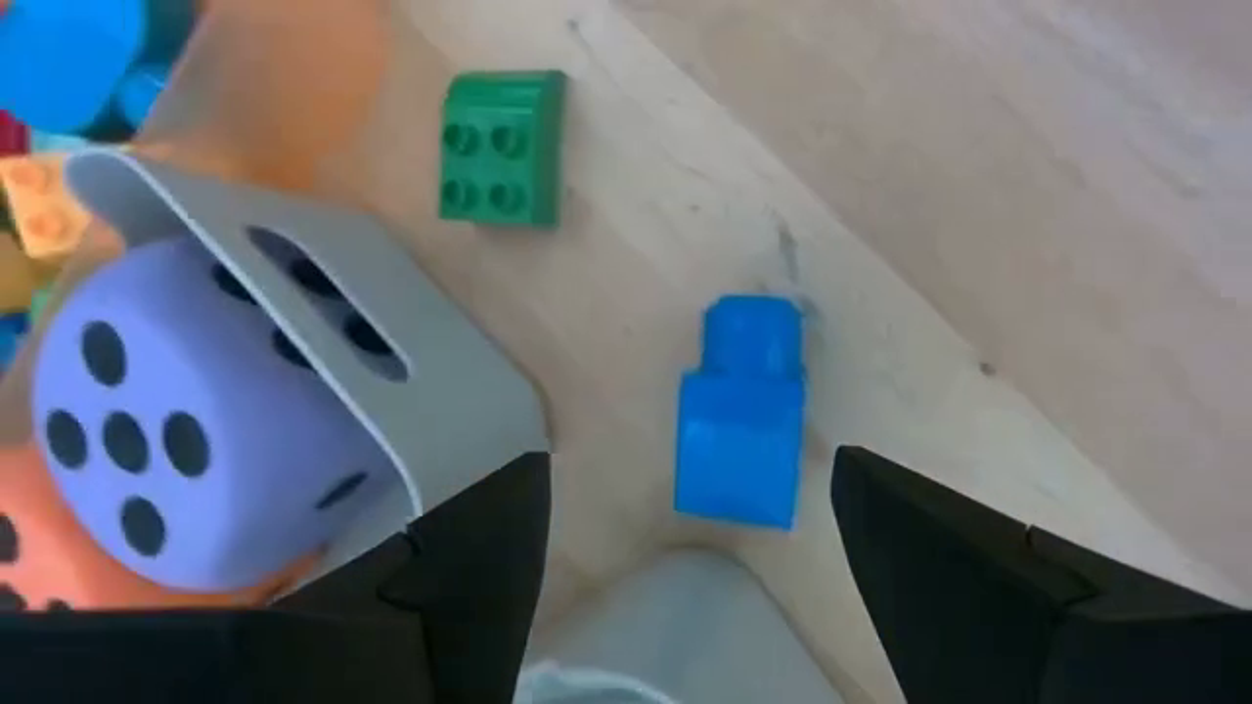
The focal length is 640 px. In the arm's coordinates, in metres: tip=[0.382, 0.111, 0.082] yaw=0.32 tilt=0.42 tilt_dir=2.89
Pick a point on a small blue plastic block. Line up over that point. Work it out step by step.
Small blue plastic block: pixel (740, 397)
Where the gripper would land: (746, 410)
Offset right in the image ≈ -0.002 m
Offset up in the image ≈ 0.004 m
Image right, in the arm's axes = (cos(yaw), sin(yaw)) = (cos(0.32), sin(0.32)) = (0.949, 0.315)
Image up, in the arm's axes = (-sin(yaw), cos(yaw)) = (-0.315, 0.949)
Move = offset right × image right + offset up × image up = -0.002 × (0.949, 0.315) + 0.004 × (-0.315, 0.949) = (-0.003, 0.003) m
New position = tip + move = (0.382, 0.111) + (-0.003, 0.003) = (0.379, 0.114) m
Length of the move = √((-0.003)² + 0.003²) = 0.004 m
Lined up already (within 0.02 m)? 0.004 < 0.02, so yes
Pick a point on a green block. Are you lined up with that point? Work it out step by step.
Green block: pixel (501, 106)
Where the gripper would land: (746, 410)
Offset right in the image ≈ -0.074 m
Offset up in the image ≈ 0.082 m
Image right, in the arm's axes = (cos(yaw), sin(yaw)) = (cos(0.32), sin(0.32)) = (0.949, 0.315)
Image up, in the arm's axes = (-sin(yaw), cos(yaw)) = (-0.315, 0.949)
Move = offset right × image right + offset up × image up = -0.074 × (0.949, 0.315) + 0.082 × (-0.315, 0.949) = (-0.096, 0.055) m
New position = tip + move = (0.382, 0.111) + (-0.096, 0.055) = (0.286, 0.166) m
Length of the move = √((-0.096)² + 0.055²) = 0.111 m
Lined up (within 0.02 m)? 0.111 ≥ 0.02, so no
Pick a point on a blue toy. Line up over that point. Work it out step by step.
Blue toy: pixel (89, 49)
Where the gripper would land: (746, 410)
Offset right in the image ≈ -0.214 m
Offset up in the image ≈ 0.108 m
Image right, in the arm's axes = (cos(yaw), sin(yaw)) = (cos(0.32), sin(0.32)) = (0.949, 0.315)
Image up, in the arm's axes = (-sin(yaw), cos(yaw)) = (-0.315, 0.949)
Move = offset right × image right + offset up × image up = -0.214 × (0.949, 0.315) + 0.108 × (-0.315, 0.949) = (-0.237, 0.035) m
New position = tip + move = (0.382, 0.111) + (-0.237, 0.035) = (0.145, 0.146) m
Length of the move = √((-0.237)² + 0.035²) = 0.240 m
Lined up already (within 0.02 m)? 0.240 ≥ 0.02, so no
